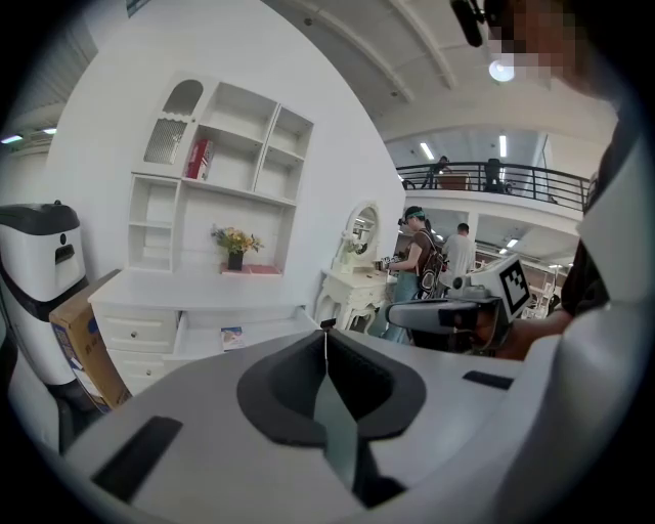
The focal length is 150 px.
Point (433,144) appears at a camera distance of 3.874 metres.
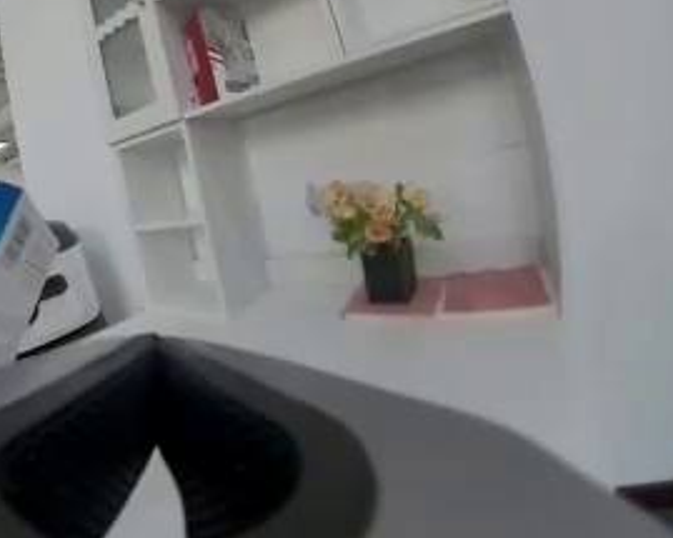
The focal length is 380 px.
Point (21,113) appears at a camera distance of 1.323 metres.
